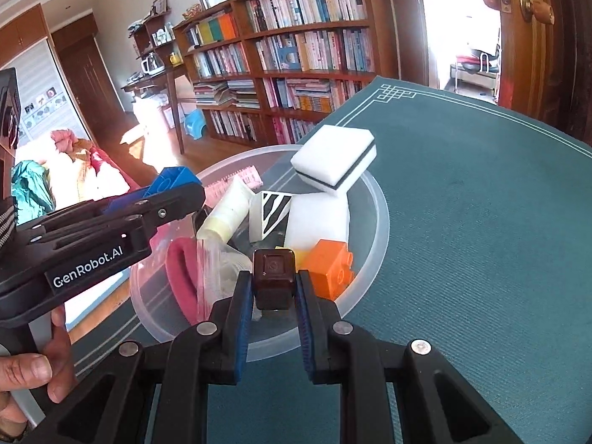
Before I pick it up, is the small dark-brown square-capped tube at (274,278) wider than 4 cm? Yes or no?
no
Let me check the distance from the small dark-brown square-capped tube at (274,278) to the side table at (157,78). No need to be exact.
228 cm
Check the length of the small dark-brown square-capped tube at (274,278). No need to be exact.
3 cm
